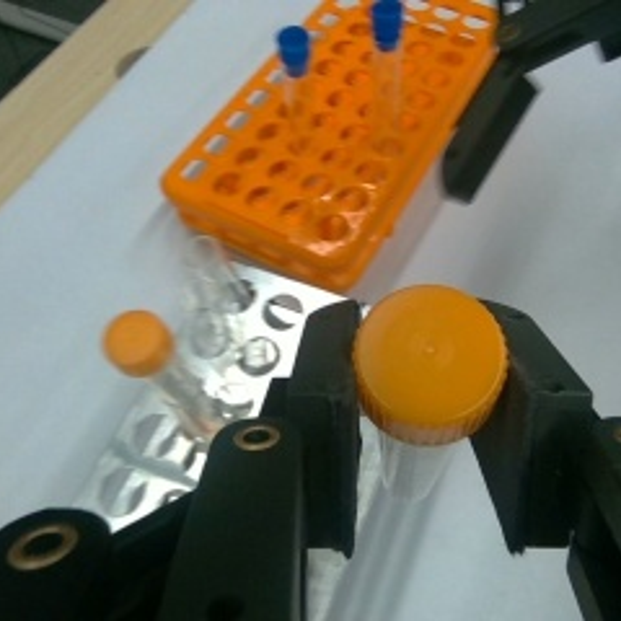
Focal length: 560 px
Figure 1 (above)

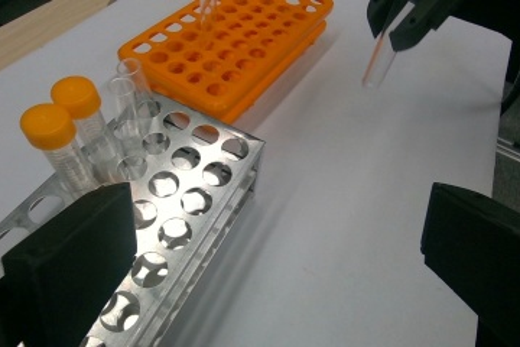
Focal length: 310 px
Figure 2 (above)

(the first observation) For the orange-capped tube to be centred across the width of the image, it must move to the left.
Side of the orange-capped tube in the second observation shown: left.
